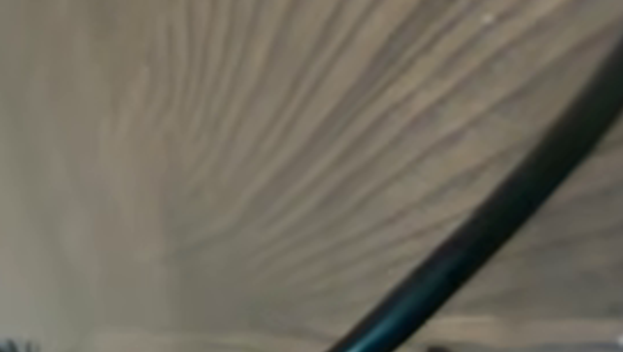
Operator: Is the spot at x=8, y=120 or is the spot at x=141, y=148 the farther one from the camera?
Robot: Probably the spot at x=8, y=120.
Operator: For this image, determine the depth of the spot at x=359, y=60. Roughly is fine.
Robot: Roughly 18 centimetres from the viewpoint.
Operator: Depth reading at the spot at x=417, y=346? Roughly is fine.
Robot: Close to 19 centimetres.
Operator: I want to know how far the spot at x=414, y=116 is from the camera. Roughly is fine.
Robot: Approximately 16 centimetres.
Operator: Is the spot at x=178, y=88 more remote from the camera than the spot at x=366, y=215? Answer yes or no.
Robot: yes
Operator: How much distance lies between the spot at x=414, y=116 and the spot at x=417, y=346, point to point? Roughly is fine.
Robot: I get 6 centimetres.
